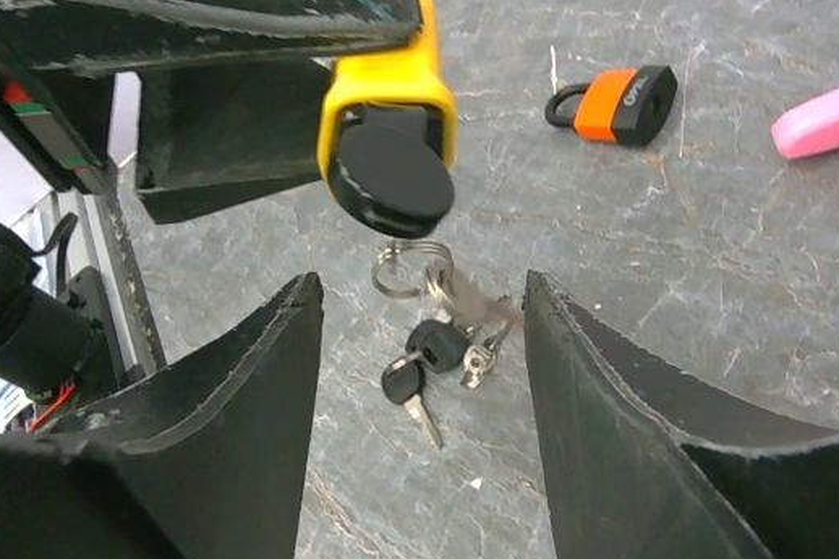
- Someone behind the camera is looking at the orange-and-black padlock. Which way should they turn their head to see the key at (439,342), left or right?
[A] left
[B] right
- A
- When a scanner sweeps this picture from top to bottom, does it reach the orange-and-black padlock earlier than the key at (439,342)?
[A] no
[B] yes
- B
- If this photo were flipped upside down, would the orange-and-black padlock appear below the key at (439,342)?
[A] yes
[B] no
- A
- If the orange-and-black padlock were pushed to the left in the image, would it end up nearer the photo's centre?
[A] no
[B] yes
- B
